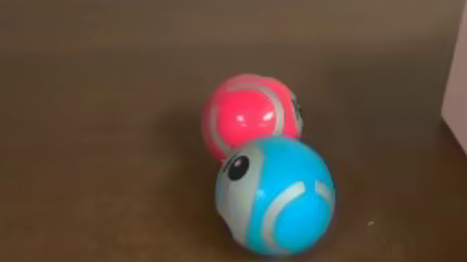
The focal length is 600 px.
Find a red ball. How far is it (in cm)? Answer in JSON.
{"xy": [253, 107], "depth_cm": 33.0}
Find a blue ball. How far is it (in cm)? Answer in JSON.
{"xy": [273, 189], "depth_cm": 27.5}
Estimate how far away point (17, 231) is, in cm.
32.4
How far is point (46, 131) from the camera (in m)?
0.40
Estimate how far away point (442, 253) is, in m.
0.30
